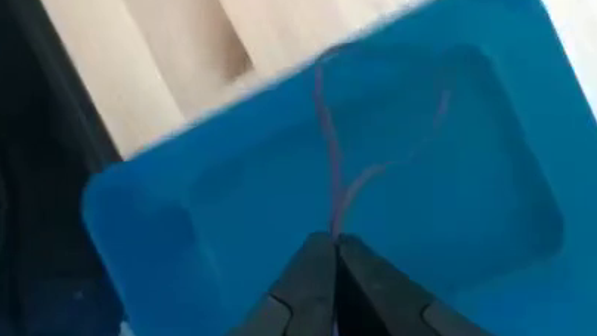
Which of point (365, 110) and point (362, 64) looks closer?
point (362, 64)

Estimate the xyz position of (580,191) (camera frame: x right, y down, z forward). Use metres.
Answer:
(0.112, 0.009, 0.190)

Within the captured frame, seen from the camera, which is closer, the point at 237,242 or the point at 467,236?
the point at 467,236

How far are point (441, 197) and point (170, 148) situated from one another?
124mm

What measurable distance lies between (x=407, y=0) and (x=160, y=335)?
0.183 m

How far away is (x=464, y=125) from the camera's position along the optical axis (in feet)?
0.713

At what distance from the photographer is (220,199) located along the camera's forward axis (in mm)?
250

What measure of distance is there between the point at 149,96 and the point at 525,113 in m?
0.184

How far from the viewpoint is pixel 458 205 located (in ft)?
0.726

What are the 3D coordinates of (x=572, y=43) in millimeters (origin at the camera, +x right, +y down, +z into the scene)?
(116, -53, 203)

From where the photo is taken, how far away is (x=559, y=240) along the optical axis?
21.2 cm

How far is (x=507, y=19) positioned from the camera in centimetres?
17.9

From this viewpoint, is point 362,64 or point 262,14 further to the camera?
point 262,14

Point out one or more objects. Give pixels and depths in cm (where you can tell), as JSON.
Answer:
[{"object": "blue basket", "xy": [513, 182], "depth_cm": 21.5}, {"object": "thin dark strand", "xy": [334, 175]}]

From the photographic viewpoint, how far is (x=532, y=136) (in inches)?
8.25

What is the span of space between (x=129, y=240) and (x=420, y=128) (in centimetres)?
13.9

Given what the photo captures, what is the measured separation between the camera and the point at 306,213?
0.240m

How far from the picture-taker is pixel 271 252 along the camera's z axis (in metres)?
0.246
